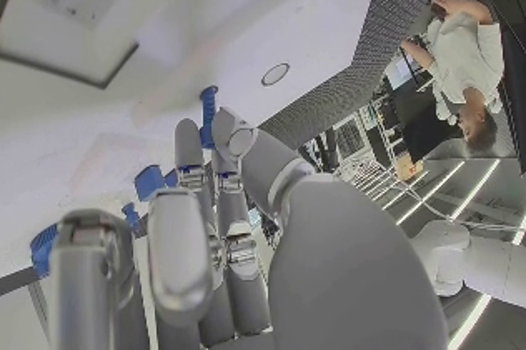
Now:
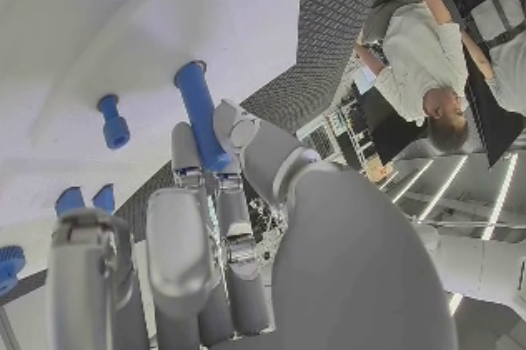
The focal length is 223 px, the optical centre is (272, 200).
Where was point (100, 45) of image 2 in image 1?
[221, 45]
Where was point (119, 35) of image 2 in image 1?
[237, 38]
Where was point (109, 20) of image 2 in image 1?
[235, 25]
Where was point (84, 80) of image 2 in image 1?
[198, 72]
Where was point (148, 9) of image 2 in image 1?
[265, 20]
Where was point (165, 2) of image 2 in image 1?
[277, 16]
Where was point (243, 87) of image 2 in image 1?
[308, 86]
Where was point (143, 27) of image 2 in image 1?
[257, 34]
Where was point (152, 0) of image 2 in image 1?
[269, 14]
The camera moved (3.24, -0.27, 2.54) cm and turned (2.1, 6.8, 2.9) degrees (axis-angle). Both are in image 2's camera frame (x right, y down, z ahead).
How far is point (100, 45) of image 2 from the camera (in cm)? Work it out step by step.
In image 1: (221, 45)
Lens distortion: too large to triangulate
Estimated depth ≈ 6.7 cm
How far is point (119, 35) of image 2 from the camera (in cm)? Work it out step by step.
In image 1: (237, 38)
Lens distortion: too large to triangulate
Estimated depth ≈ 7.0 cm
